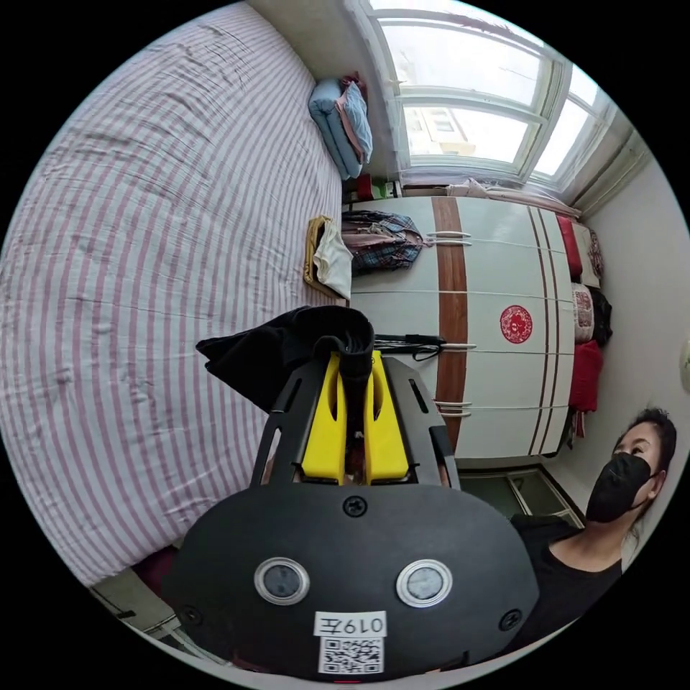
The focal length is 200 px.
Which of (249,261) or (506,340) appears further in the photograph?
(506,340)

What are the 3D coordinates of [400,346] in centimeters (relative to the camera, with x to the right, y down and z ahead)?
(45.2, -3.6, 168.6)

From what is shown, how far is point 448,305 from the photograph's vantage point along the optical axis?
157.8cm

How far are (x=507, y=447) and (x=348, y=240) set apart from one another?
2389 mm

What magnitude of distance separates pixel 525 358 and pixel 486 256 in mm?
960

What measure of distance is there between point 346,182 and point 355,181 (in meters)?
0.09

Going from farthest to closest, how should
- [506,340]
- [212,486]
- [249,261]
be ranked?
[506,340], [249,261], [212,486]

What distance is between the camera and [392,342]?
1712mm

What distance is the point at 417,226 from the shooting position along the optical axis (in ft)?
5.28

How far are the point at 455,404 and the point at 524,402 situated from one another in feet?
2.29

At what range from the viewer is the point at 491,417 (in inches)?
59.01

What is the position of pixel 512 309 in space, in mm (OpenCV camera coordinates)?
(1434, -355, 1402)

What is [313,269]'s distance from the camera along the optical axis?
31.20 inches

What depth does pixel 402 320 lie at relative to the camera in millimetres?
1704

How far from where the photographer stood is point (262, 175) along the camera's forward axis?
47.8cm

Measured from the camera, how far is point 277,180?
55.1 centimetres

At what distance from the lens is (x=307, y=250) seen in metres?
0.80

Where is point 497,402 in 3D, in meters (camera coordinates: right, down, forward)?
(1.338, 0.461, 1.480)

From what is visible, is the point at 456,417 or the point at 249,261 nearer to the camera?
the point at 249,261

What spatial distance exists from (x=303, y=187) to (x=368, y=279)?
1136 millimetres

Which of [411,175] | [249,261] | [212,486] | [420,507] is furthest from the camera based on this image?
[411,175]

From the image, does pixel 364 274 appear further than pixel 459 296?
Yes

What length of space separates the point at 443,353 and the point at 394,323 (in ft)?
1.63
